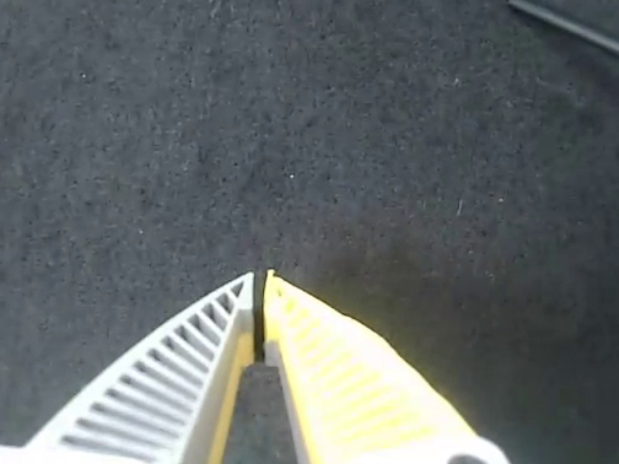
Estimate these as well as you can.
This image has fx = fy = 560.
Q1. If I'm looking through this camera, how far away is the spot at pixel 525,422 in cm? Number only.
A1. 13.7

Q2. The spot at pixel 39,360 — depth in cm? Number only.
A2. 15.4

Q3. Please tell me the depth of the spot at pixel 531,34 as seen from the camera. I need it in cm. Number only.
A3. 15.4

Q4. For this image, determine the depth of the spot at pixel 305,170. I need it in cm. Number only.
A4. 15.4

